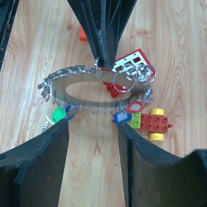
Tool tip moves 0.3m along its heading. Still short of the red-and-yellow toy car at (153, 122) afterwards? No.
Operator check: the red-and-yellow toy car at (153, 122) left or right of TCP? Right.
